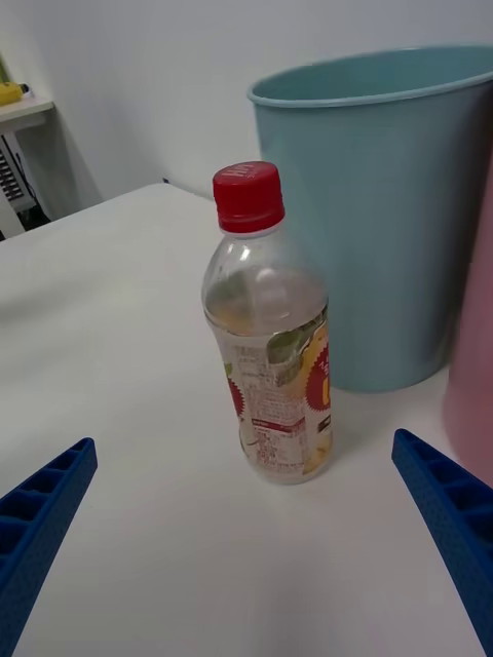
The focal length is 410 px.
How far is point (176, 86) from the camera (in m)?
0.642
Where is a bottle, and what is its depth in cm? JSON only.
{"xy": [269, 329], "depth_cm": 19.5}
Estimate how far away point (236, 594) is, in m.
0.235
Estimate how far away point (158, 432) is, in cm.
33.8
